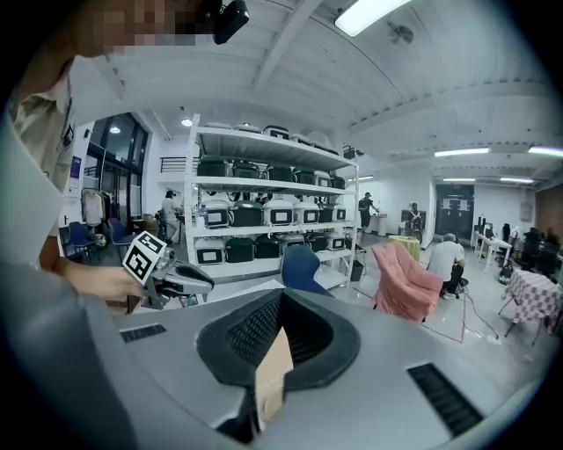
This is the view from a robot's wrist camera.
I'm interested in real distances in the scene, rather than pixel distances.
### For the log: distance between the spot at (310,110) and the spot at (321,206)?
1.672 metres

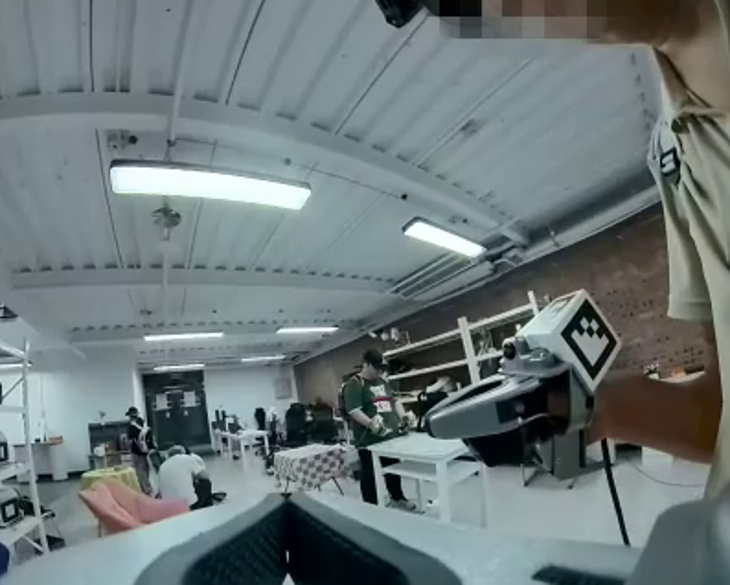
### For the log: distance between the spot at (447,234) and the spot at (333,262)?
1.489 metres

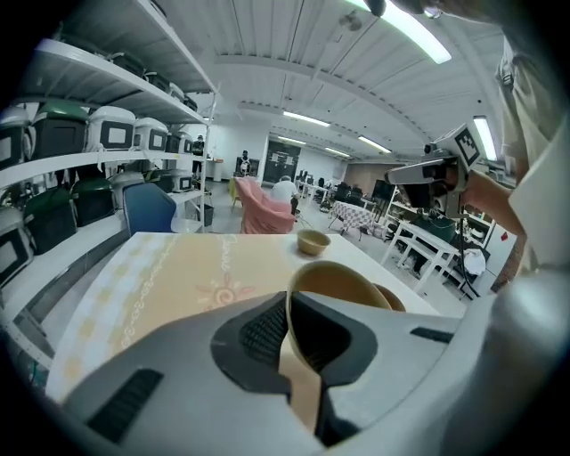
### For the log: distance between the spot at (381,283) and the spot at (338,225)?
3.347 metres

